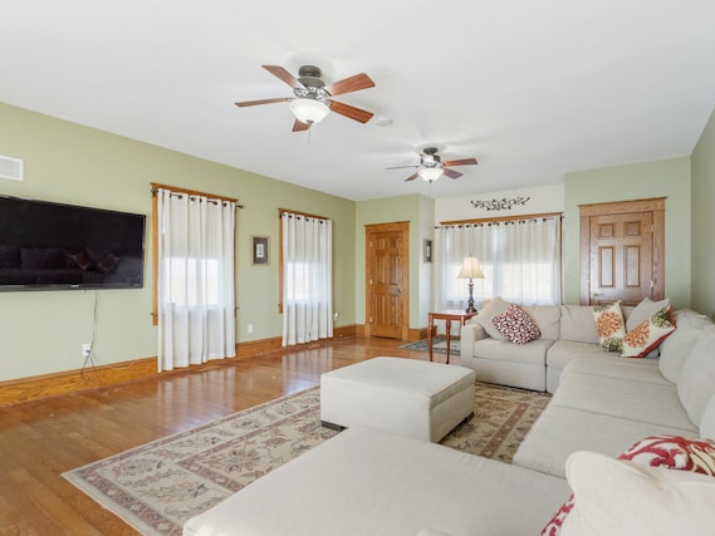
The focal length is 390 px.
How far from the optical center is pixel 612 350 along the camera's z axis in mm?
3584

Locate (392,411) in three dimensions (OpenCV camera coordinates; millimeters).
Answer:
(234, 952, 2564)

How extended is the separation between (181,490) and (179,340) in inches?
112

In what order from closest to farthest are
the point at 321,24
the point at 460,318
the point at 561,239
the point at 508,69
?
the point at 321,24 < the point at 508,69 < the point at 460,318 < the point at 561,239

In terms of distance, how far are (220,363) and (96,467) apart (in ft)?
8.94

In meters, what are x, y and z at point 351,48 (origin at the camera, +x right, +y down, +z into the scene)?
(-0.04, -1.45, 2.56)

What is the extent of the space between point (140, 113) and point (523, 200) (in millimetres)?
5587

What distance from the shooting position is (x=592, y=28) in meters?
2.34

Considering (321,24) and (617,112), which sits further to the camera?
(617,112)

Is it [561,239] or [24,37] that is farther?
[561,239]

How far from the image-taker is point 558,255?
239 inches

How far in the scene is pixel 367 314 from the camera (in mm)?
7397

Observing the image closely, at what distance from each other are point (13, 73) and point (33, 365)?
8.09 ft

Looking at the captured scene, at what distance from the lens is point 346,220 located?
7.40 m

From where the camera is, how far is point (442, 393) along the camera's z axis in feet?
8.46

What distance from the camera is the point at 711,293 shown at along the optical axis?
3559mm

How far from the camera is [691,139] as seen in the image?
4.17 m

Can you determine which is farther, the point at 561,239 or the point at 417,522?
the point at 561,239

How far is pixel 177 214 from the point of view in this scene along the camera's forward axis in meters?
4.67

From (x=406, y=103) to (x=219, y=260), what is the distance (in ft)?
10.2

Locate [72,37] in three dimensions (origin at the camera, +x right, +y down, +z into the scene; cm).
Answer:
(-182, -147, 248)

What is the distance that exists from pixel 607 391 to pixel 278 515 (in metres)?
2.14

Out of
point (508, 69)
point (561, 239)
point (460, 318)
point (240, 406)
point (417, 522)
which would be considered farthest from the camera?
point (561, 239)
